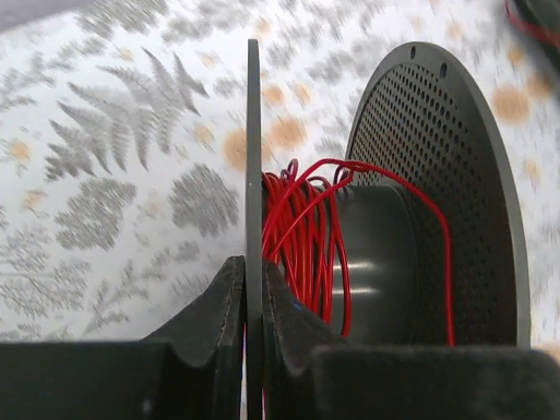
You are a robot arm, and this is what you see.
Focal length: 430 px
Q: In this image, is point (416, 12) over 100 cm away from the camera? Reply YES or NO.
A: NO
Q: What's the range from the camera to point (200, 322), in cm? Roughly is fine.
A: Somewhere near 9 cm.
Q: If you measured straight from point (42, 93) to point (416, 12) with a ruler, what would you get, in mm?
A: My estimate is 361 mm.
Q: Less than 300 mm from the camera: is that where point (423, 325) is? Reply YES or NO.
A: YES
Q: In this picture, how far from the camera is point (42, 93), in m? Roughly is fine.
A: Maybe 0.36 m.
